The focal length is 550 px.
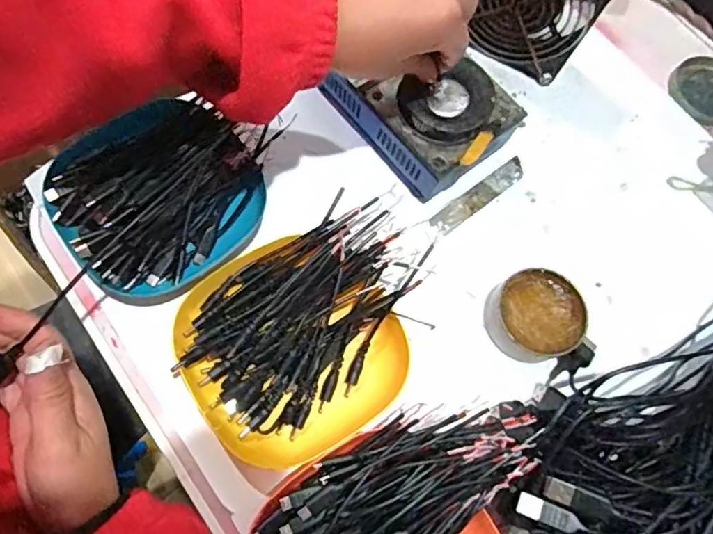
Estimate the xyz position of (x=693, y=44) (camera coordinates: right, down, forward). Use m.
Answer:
(0.303, -0.201, 0.518)

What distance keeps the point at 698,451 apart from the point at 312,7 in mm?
332

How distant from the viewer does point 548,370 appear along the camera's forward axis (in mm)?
406

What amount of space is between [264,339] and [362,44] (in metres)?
0.19

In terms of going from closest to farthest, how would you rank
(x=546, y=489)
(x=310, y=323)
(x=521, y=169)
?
(x=546, y=489), (x=310, y=323), (x=521, y=169)

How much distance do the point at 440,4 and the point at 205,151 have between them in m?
0.19

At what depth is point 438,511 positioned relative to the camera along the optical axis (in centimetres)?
33.6

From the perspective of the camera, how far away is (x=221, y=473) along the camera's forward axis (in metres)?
0.35

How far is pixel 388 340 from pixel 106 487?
0.20m

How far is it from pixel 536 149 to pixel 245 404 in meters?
0.31

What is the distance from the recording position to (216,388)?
362 mm

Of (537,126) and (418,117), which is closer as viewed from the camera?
(418,117)

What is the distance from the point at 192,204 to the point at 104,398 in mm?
247

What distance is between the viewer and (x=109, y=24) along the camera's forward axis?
25.5cm

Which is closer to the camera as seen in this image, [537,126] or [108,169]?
[108,169]

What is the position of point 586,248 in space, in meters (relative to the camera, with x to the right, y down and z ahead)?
(0.179, -0.014, 0.445)

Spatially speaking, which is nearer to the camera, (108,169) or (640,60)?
(108,169)

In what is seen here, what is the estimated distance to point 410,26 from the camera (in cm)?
31.6

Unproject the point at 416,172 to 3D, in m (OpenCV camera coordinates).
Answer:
(0.045, -0.072, 0.422)

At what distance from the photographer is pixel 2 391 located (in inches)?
13.25

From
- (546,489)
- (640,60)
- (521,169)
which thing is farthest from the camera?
(640,60)

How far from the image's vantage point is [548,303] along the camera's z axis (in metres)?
0.41

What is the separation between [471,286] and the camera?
42.0 centimetres
